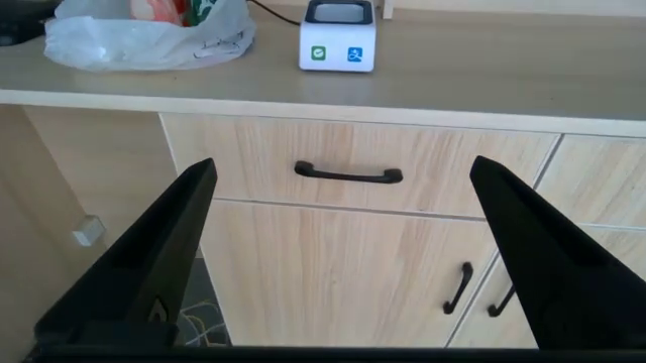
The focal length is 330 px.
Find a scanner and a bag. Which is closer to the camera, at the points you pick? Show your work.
Scanner: at (338, 47), depth ≈ 40.1 cm
Bag: at (151, 40), depth ≈ 34.1 cm
Compare the depths: 34.1 < 40.1
Answer: bag
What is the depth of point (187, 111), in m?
0.352
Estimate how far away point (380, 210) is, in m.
0.446
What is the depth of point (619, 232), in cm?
48.1
